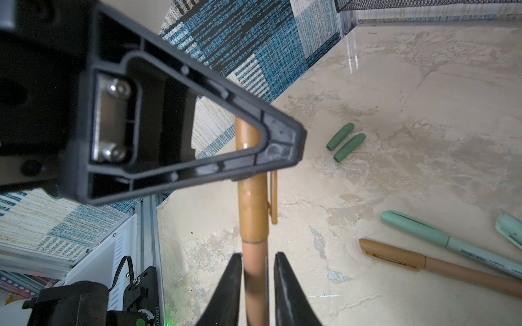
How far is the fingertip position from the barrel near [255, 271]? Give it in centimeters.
0.4 cm
